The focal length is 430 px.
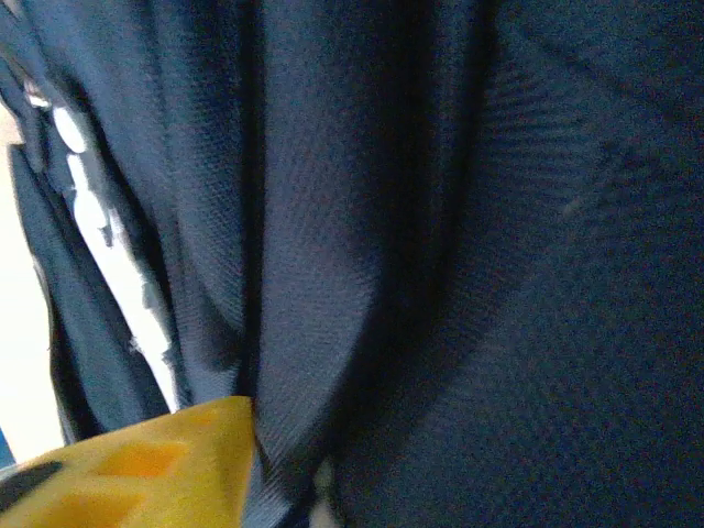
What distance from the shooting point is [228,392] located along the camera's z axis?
10.2 cm

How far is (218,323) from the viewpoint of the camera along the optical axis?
9.5cm

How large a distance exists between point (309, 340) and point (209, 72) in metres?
0.050

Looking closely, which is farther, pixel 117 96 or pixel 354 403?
pixel 117 96

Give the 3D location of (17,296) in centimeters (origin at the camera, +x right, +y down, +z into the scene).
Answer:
(-34.6, 3.4, 44.4)

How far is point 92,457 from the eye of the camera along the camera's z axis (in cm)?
6.6

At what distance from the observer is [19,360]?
1.714 ft

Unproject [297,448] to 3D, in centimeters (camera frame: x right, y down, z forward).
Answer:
(-1.0, 3.6, 8.3)

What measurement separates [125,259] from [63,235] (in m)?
0.088

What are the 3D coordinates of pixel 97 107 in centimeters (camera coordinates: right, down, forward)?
(-7.2, -4.5, 12.2)

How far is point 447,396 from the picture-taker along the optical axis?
66 mm

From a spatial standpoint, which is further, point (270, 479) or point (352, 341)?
point (270, 479)

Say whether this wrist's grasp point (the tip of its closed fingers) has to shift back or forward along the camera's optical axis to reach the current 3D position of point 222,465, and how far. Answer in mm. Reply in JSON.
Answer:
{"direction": "back", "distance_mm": 21}

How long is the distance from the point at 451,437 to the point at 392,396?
0.040ft

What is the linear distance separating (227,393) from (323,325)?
0.044 metres

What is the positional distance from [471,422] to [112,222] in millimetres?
126

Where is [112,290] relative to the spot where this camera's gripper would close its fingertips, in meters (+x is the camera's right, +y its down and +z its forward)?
(-0.098, -0.023, 0.080)

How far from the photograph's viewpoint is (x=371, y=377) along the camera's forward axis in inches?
3.01

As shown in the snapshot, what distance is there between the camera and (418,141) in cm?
6.6

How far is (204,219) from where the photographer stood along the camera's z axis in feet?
0.277

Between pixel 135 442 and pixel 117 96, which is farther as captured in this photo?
pixel 117 96

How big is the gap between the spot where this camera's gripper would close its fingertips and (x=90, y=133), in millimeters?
113

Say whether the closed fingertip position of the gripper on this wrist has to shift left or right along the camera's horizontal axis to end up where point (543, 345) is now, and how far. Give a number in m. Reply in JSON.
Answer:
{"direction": "right", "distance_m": 0.024}

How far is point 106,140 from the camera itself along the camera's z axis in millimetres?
129

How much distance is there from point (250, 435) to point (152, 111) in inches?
2.81
